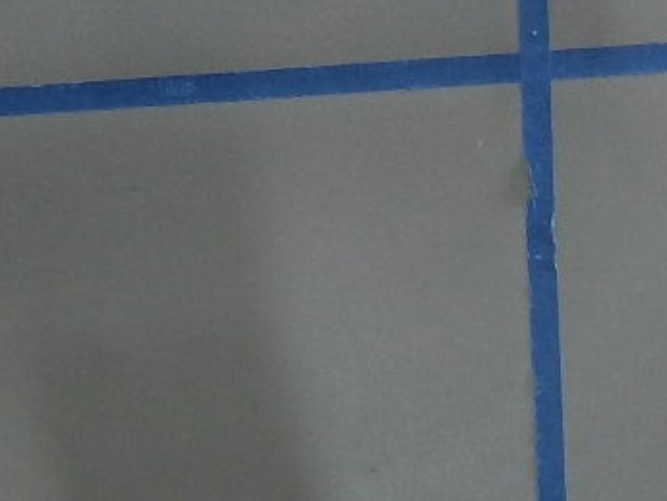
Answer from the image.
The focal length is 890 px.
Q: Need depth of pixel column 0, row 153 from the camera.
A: 30.9 centimetres.
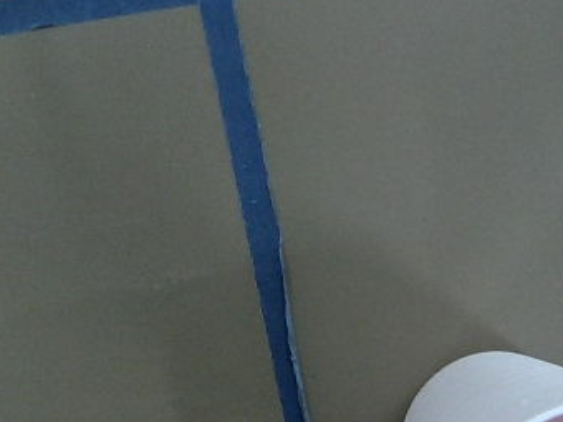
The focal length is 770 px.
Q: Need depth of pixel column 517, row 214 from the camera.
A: 22.8 centimetres.
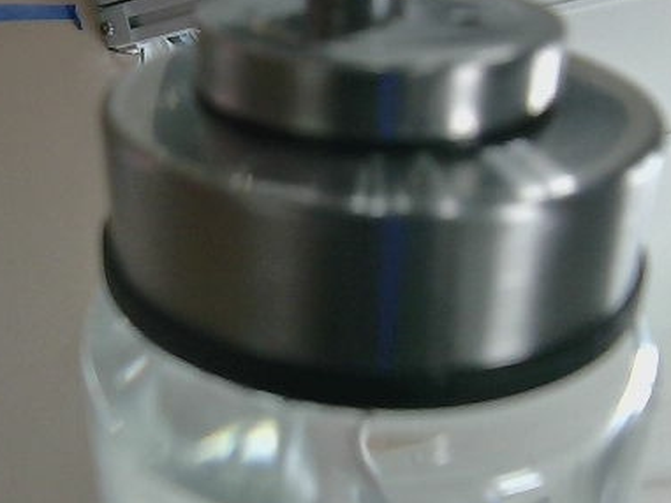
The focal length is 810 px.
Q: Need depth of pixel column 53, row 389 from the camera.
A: 45.8 centimetres.
